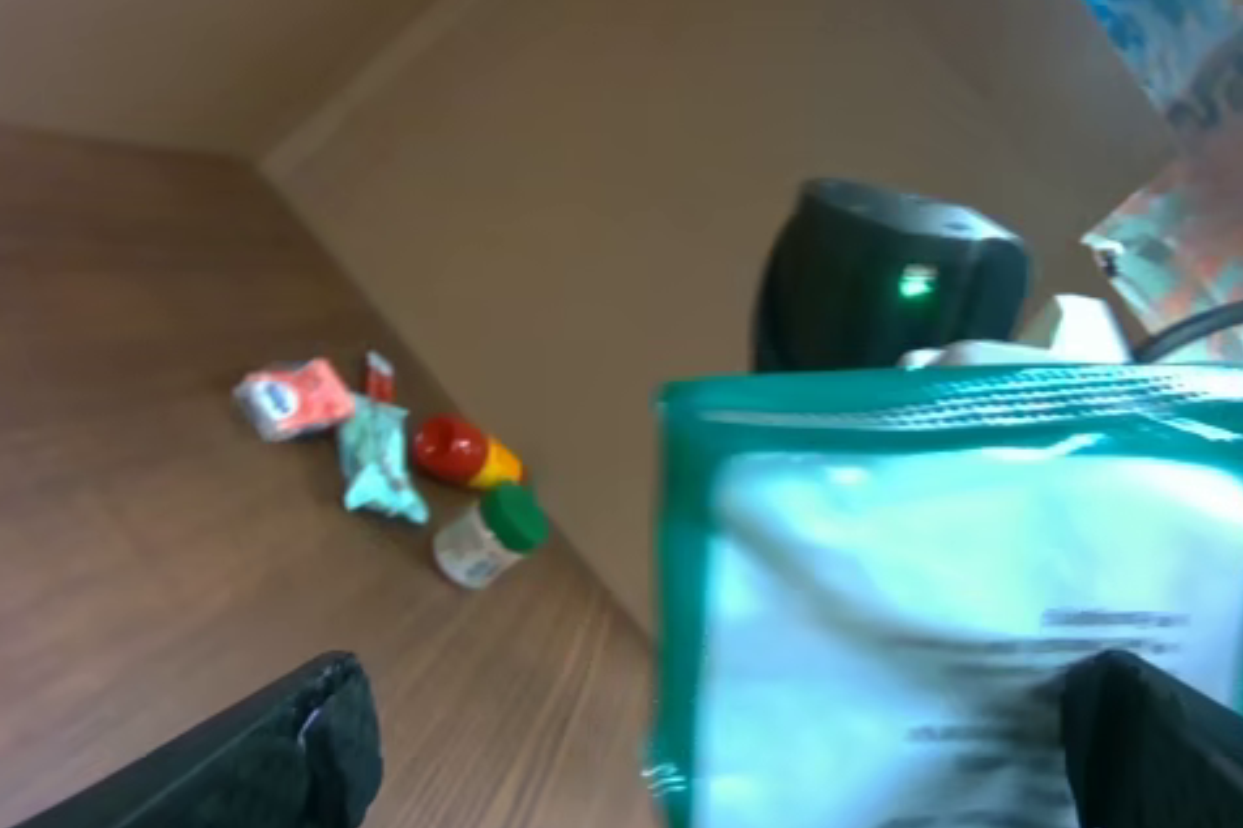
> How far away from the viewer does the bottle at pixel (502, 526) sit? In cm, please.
The bottle at pixel (502, 526) is at a depth of 75.5 centimetres.
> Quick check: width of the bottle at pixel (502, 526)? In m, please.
The bottle at pixel (502, 526) measures 0.061 metres across.
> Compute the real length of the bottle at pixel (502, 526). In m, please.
The physical length of the bottle at pixel (502, 526) comes to roughly 0.101 metres.
